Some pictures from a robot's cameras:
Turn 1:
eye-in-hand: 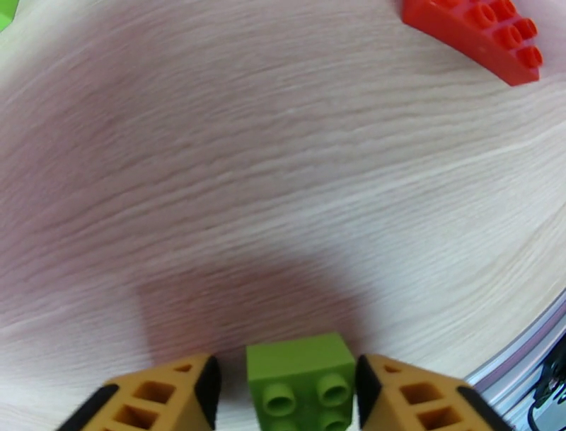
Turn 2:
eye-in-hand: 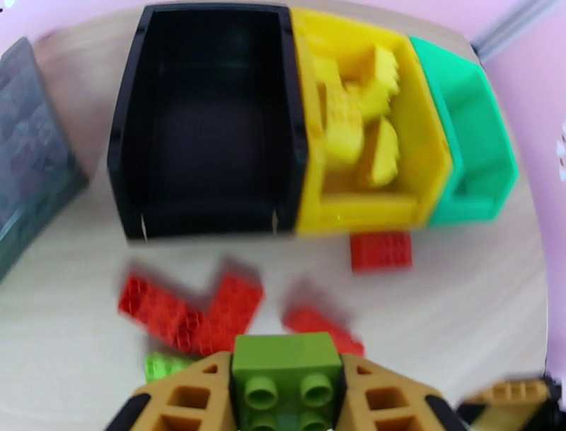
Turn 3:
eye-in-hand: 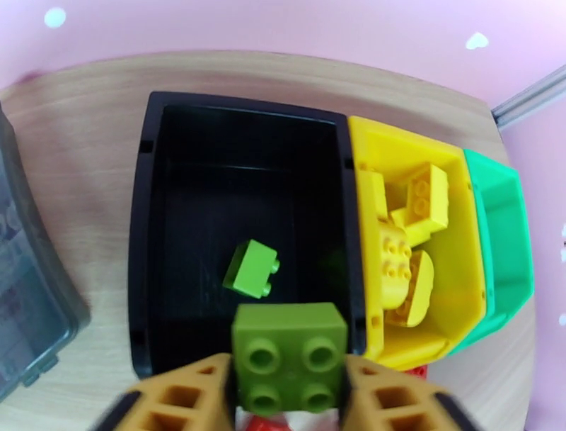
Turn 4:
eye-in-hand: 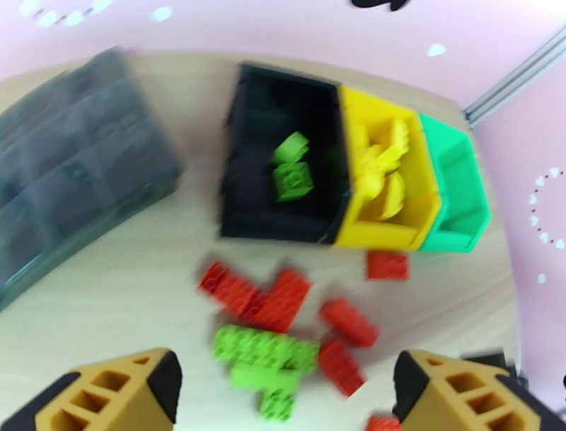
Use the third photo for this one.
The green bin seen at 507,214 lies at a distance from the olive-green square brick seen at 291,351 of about 31.6 cm.
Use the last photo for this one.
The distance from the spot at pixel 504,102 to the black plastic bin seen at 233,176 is 65.8 cm.
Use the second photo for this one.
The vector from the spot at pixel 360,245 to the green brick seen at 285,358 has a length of 18.9 cm.
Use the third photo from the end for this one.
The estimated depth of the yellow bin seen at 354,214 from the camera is 21.5 cm.
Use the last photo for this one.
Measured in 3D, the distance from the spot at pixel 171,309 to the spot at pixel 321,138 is 24.7 cm.
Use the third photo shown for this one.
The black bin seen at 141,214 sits 12.4 cm from the camera.
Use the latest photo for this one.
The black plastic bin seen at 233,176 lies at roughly 24.2 cm from the camera.
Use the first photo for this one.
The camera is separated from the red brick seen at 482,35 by 6.8 cm.
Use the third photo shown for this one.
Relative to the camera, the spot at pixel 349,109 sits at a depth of 28.0 cm.
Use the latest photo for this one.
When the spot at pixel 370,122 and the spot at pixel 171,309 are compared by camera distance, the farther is the spot at pixel 370,122.
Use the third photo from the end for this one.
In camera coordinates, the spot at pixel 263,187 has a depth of 24.1 cm.
